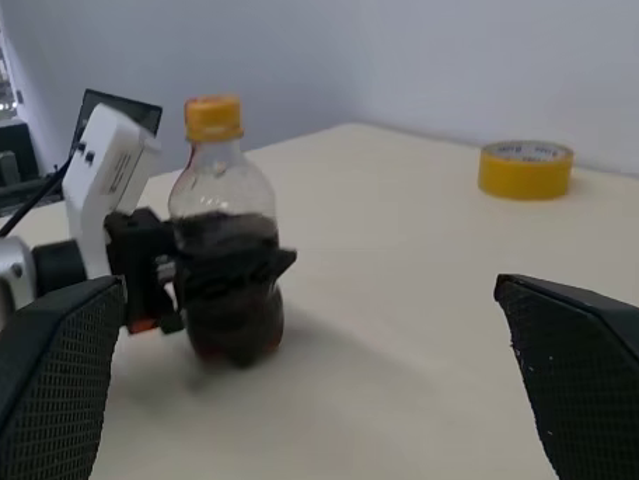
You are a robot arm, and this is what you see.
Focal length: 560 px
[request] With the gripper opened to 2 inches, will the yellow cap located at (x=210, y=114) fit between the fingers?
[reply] yes
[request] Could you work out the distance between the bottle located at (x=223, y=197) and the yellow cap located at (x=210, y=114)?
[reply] 0.047 meters
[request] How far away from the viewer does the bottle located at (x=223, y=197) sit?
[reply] 0.310 meters
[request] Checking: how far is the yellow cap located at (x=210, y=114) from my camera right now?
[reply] 0.310 meters
